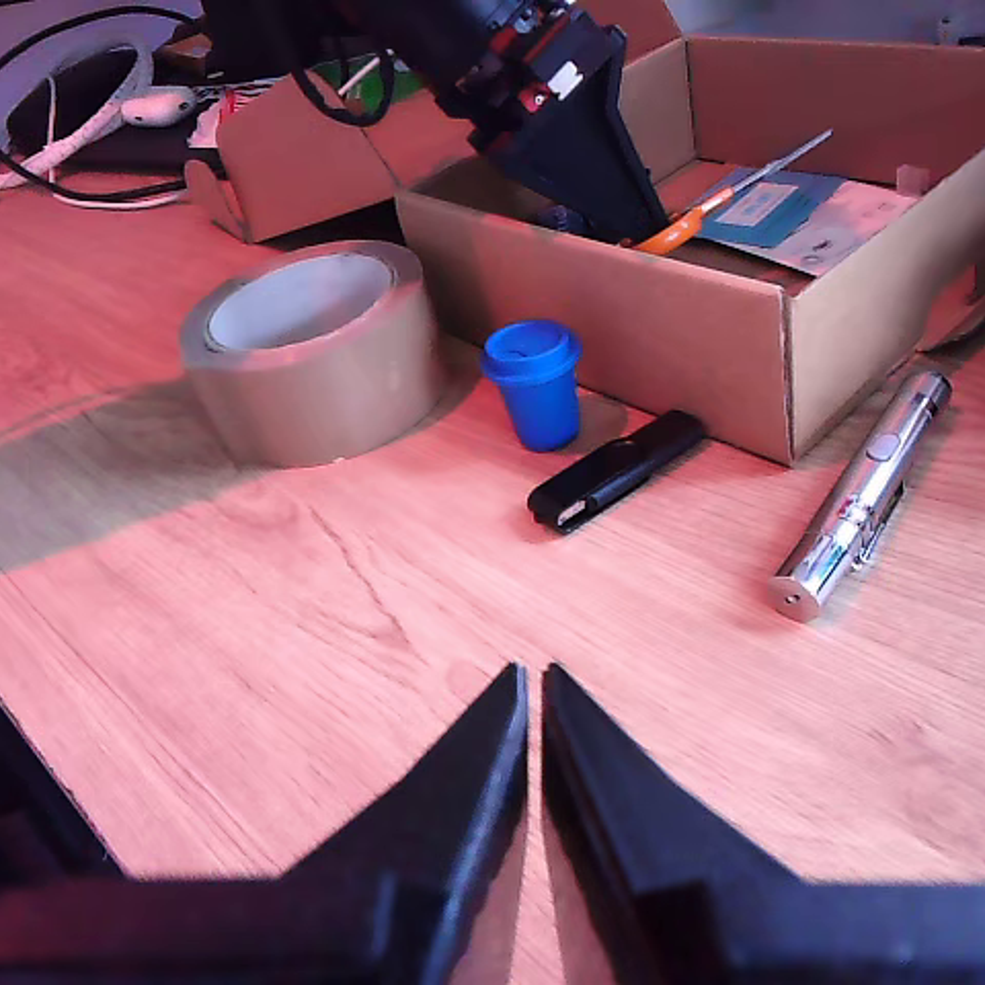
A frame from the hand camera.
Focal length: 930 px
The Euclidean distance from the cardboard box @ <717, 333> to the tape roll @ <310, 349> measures 15 centimeters.
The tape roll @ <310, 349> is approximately 10 centimeters in width.
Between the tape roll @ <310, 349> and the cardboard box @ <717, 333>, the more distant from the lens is the tape roll.
